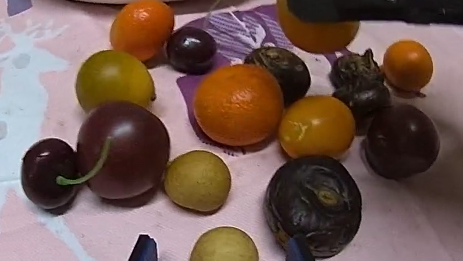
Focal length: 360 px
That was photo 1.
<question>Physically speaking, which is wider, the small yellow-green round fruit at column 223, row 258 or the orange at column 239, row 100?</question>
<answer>The orange.</answer>
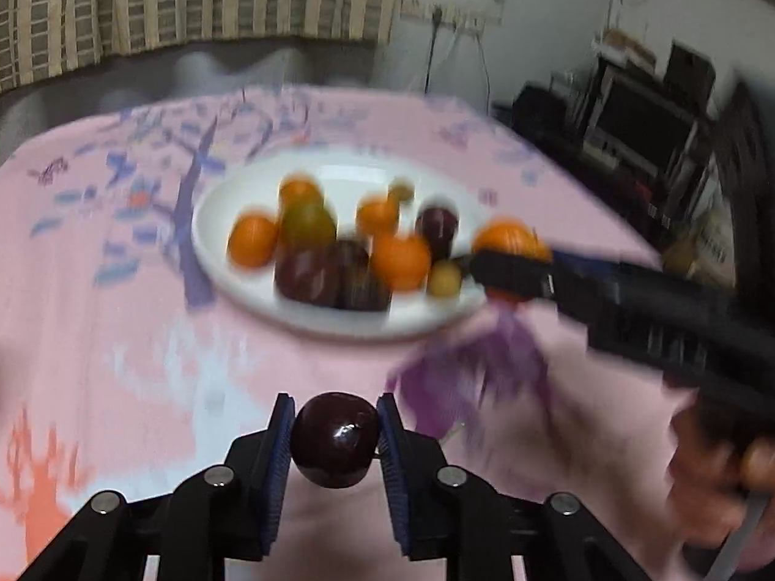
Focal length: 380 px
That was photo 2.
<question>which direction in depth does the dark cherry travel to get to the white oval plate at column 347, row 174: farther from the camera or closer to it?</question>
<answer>Farther.</answer>
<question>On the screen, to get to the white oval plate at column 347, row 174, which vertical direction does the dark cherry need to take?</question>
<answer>Up.</answer>
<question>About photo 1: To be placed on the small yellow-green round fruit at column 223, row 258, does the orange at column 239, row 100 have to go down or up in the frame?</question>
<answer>Down.</answer>
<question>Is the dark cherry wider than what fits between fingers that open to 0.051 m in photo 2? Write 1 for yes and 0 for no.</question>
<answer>0</answer>
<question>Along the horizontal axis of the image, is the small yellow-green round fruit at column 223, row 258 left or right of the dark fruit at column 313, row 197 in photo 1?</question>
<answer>Left.</answer>
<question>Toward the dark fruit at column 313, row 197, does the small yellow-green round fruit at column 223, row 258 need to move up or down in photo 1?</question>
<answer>Up.</answer>
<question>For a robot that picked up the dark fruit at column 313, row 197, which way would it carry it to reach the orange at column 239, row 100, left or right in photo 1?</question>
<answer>Left.</answer>
